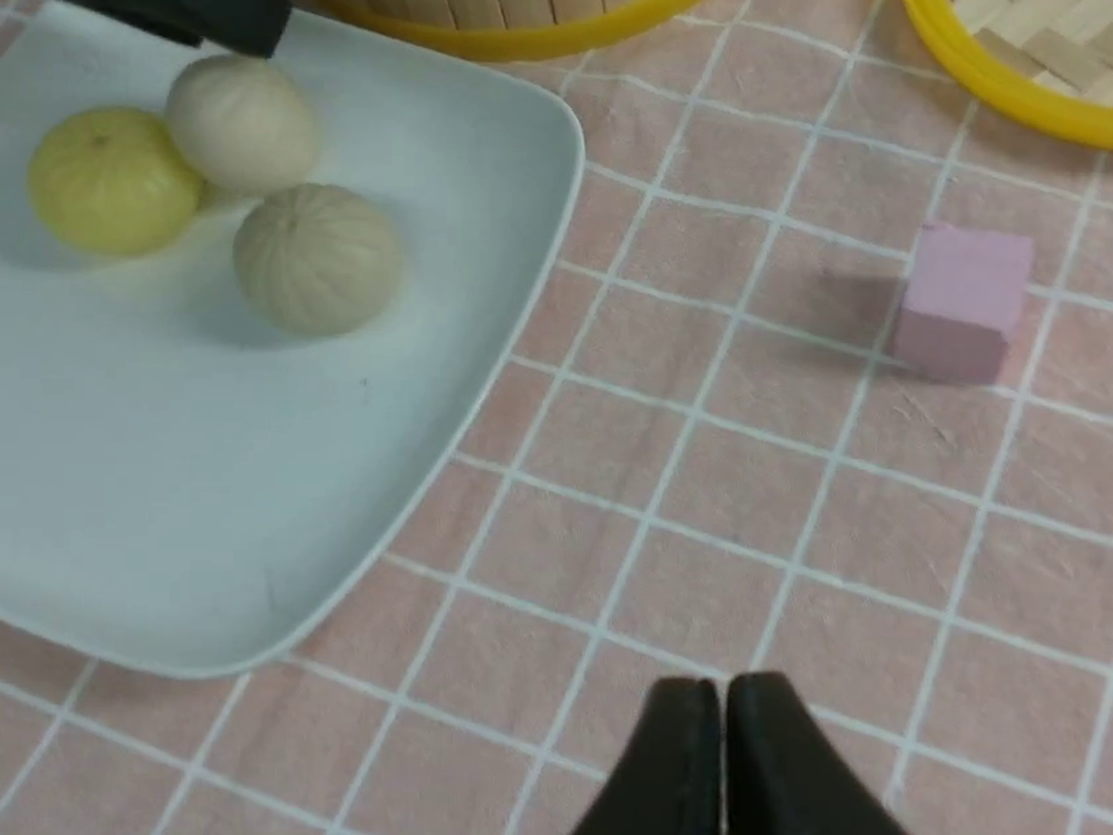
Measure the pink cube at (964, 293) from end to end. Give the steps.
Physical size ≈ 4.8 cm
Edges: (941, 382), (981, 231)
Apparent size = √((981 - 941)² + (382 - 231)²) = 156 px
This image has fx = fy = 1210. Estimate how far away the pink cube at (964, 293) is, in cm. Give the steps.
Distance = focal length · physical size / apparent size = 1210 · 4.8 / 156 = 37.2 cm
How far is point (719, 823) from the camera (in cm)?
9.1
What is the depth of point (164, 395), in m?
0.403
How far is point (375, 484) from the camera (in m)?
0.382
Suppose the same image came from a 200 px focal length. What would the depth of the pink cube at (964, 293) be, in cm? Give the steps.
Distance = focal length · physical size / apparent size = 200 · 4.8 / 156 = 6.2 cm
